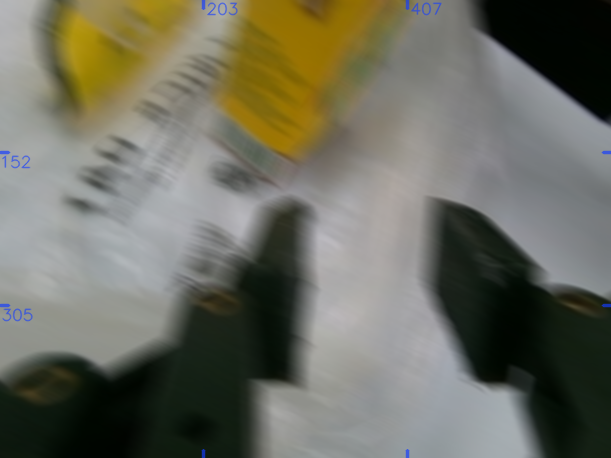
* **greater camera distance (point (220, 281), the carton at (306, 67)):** point (220, 281)
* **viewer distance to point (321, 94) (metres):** 0.15
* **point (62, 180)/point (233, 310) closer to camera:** point (233, 310)
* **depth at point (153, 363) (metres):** 0.07
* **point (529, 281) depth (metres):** 0.07
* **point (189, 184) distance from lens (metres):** 0.19
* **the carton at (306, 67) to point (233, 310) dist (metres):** 0.10
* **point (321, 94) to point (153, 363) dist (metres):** 0.11
